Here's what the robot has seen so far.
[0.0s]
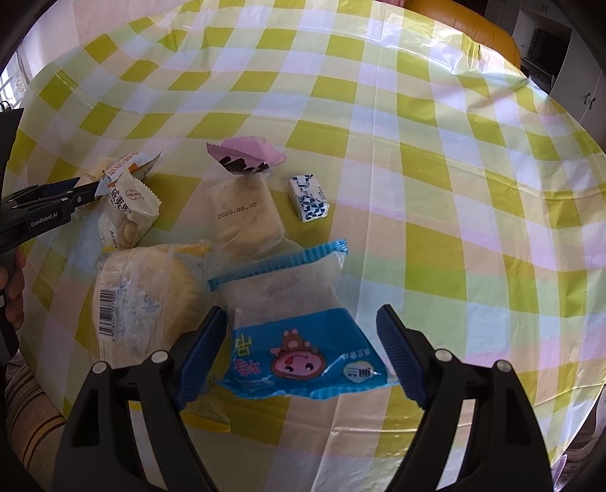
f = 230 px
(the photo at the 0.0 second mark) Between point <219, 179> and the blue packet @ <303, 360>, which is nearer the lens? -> the blue packet @ <303, 360>
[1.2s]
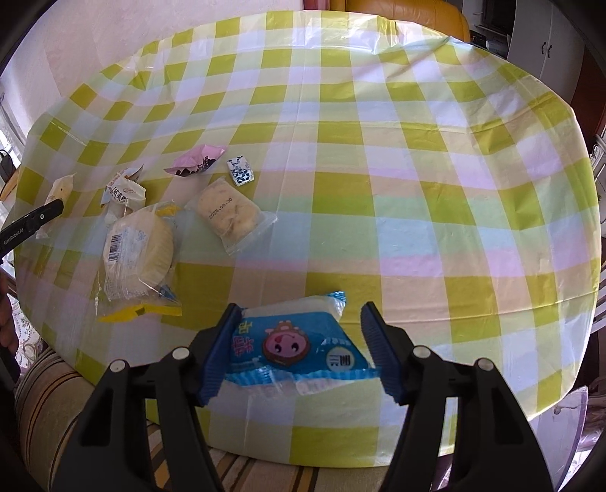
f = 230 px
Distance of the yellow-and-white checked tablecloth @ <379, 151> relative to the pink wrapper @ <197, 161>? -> about 0.203 metres
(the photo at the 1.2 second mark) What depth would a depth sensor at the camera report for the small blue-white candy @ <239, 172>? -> about 0.214 metres
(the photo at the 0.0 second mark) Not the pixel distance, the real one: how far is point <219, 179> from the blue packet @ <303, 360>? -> about 0.156 metres
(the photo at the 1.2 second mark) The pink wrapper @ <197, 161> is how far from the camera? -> about 0.216 metres
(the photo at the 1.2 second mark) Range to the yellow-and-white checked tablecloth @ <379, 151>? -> about 0.244 metres
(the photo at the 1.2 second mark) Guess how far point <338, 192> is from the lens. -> about 0.214 metres
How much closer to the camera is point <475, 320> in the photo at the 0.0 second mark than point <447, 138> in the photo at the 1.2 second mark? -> 0.111 metres
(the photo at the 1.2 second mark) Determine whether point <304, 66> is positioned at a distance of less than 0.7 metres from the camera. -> yes
